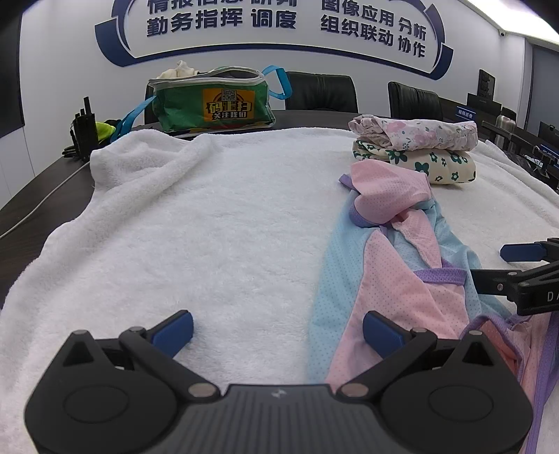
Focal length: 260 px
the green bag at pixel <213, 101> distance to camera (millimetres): 506
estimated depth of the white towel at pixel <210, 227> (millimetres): 229
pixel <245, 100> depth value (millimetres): 520
